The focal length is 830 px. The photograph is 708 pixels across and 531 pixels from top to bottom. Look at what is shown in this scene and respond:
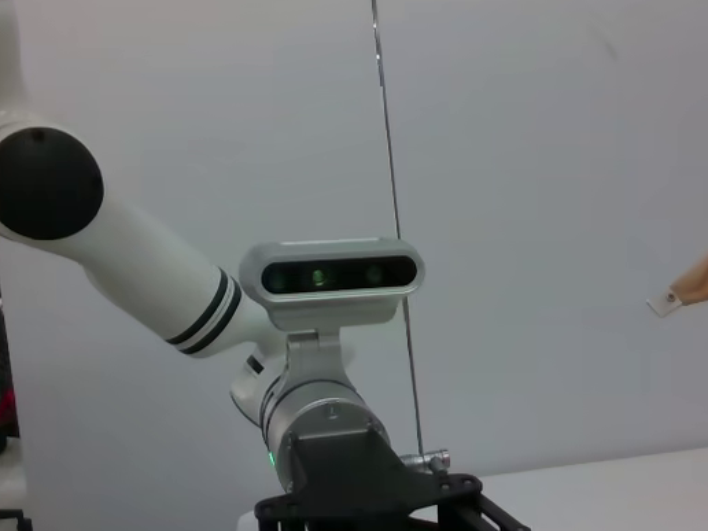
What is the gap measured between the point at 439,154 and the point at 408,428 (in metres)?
0.29

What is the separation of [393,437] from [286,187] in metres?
0.28

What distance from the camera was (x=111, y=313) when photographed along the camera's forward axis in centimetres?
84.7

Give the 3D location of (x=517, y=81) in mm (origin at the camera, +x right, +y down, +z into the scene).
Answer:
(171, -191, 869)

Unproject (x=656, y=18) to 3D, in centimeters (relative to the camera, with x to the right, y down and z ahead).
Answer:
(31.7, -25.8, 87.8)

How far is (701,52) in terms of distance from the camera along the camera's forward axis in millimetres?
883

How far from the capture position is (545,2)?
34.18 inches

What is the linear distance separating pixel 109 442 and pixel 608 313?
0.54m

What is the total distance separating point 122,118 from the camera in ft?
2.76

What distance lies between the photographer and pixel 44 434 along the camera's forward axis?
847 mm

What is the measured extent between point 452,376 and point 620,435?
0.644 feet

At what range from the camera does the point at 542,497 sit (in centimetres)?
81.1

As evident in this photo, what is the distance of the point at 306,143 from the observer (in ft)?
2.80

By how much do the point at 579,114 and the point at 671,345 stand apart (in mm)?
267

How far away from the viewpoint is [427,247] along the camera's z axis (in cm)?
86.8

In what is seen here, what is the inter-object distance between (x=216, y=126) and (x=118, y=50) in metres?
0.12

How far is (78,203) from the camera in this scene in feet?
1.42

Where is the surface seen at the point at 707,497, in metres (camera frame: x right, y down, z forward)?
(0.327, 0.215, 0.764)
